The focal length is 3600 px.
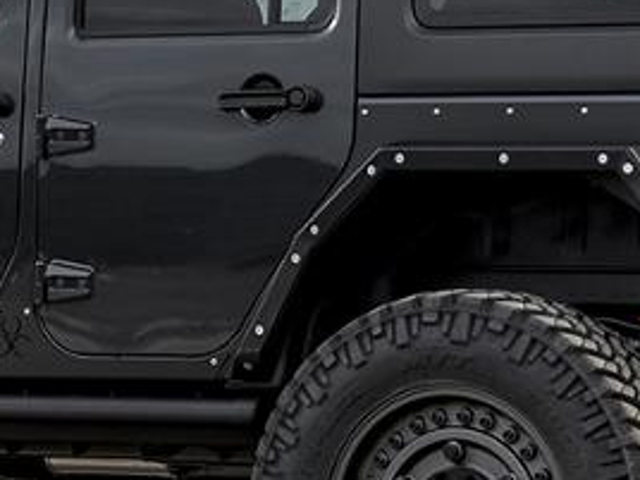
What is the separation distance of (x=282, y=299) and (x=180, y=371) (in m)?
0.35

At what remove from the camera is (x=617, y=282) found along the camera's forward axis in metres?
8.37

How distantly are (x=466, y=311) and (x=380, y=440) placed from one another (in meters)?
0.38

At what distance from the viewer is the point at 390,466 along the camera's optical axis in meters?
8.13

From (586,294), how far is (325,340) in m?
0.62

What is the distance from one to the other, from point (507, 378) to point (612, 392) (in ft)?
0.80

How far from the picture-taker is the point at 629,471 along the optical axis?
25.6 feet

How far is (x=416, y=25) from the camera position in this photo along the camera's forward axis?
328 inches

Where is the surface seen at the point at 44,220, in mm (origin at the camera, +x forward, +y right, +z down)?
(8676, -666, -46)

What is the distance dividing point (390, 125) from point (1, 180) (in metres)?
1.04

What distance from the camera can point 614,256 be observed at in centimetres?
838

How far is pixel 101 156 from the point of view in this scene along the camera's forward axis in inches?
339

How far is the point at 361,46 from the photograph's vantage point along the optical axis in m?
8.33

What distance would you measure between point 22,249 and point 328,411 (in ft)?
3.34

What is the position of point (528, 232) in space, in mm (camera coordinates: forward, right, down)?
(8542, 494, -17)

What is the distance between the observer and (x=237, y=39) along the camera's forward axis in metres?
8.48

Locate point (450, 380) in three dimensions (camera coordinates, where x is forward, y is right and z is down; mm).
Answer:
(8002, 288, 312)

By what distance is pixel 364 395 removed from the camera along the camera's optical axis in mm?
8092
